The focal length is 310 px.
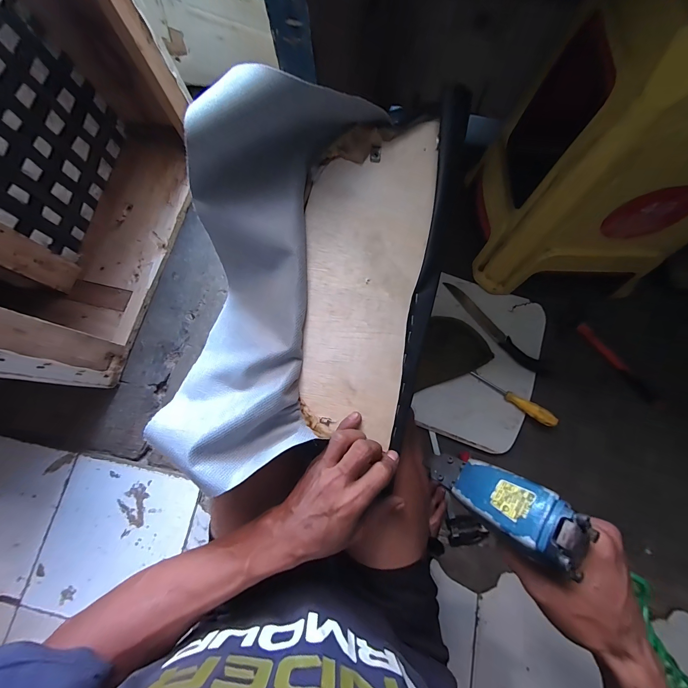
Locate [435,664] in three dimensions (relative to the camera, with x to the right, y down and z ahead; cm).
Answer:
(11.6, 40.6, 41.0)

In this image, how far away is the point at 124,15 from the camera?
567mm

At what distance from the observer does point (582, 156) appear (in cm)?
44.1

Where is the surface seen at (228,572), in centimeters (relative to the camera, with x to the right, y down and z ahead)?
(-11.4, 22.5, 31.6)

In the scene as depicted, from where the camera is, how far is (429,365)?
68.1 cm

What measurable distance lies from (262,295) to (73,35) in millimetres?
881

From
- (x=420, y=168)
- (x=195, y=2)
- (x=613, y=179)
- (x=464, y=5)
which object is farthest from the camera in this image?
(x=195, y=2)

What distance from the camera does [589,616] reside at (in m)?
0.234

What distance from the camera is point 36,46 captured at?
64.8 cm

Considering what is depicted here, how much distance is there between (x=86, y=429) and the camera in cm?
74.3

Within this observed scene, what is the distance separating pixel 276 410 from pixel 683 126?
57.8 cm

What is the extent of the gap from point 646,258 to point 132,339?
1.110m

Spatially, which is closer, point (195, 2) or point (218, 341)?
point (218, 341)

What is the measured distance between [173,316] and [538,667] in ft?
3.410

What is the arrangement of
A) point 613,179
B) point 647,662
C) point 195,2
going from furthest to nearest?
point 195,2, point 613,179, point 647,662

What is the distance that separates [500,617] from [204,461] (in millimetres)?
666

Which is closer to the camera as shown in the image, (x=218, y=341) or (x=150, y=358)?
(x=218, y=341)

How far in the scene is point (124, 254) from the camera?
0.790 m

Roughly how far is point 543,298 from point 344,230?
1.955 ft

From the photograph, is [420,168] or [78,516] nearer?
[420,168]

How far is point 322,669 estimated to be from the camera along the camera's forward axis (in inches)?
9.88

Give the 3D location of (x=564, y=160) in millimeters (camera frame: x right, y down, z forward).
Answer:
(336, -281, 471)

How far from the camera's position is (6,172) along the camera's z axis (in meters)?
0.628
